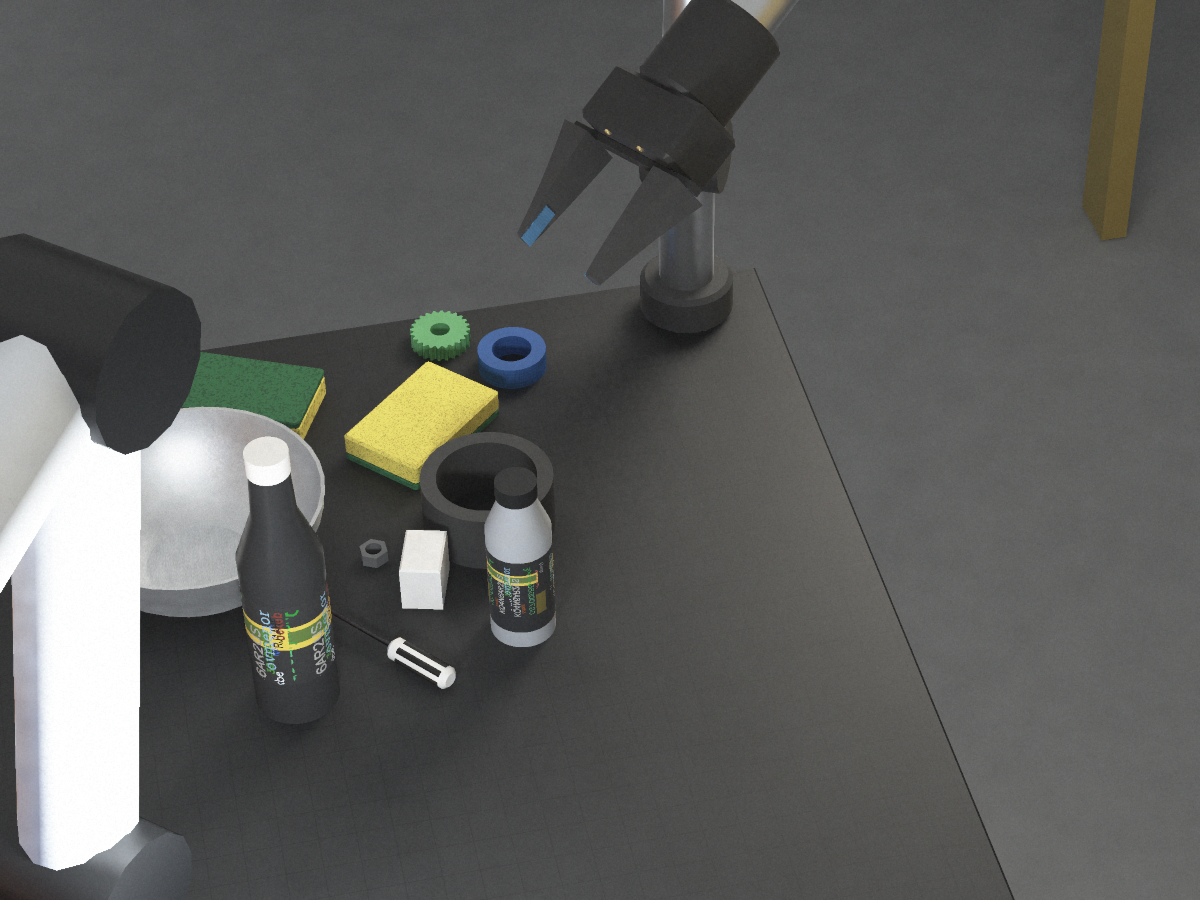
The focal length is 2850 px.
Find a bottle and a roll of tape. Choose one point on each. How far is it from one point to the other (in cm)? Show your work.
Bottle: pixel (519, 561), depth ≈ 200.7 cm
Roll of tape: pixel (512, 369), depth ≈ 226.8 cm
Difference in the image plane ≈ 14.3 cm
Depth difference = 226.8 - 200.7 = 26.1 cm
Total distance = √(difference in the image plane² + depth difference²) = √(14.3² + 26.1²) = 29.8 cm
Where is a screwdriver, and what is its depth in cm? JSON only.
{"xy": [412, 658], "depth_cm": 203.5}
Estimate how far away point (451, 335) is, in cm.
231.1
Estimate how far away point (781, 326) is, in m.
3.80
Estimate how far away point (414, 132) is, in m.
4.15
